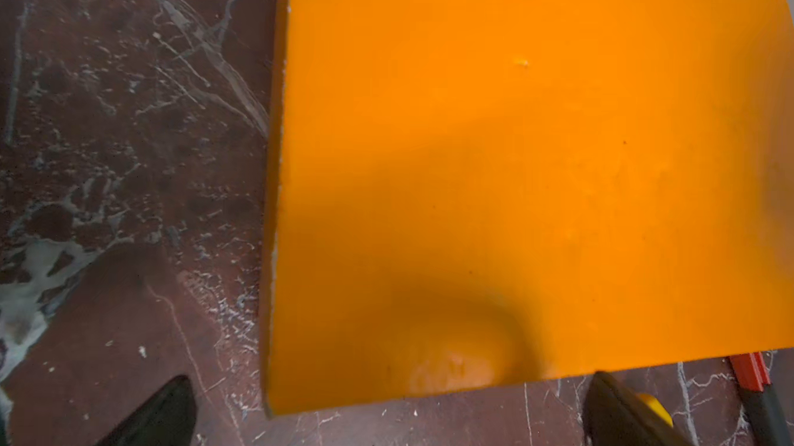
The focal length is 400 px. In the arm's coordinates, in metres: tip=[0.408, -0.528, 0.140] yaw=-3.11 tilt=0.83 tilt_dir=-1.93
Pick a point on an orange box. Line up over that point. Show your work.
Orange box: pixel (553, 195)
Going straight down, the gripper lands at: (390, 389)
Error right in the picture: about 0.053 m
Error up in the picture: about 0.047 m
Picture right, in the arm's axes = (cos(yaw), sin(yaw)) = (cos(-3.11), sin(-3.11)) = (-1.000, -0.032)
Picture up, in the arm's axes = (-sin(yaw), cos(yaw)) = (0.032, -1.000)
Move = error right * picture right + error up * picture up = 0.053 * (-1.000, -0.032) + 0.047 * (0.032, -1.000) = (-0.051, -0.049) m
Target = tip + move = (0.408, -0.528) + (-0.051, -0.049) = (0.357, -0.577) m
Distance to move = sqrt((-0.051)^2 + (-0.049)^2) = 0.071 m
Lined up before moving (within 0.02 m)? 0.071 >= 0.02, so no
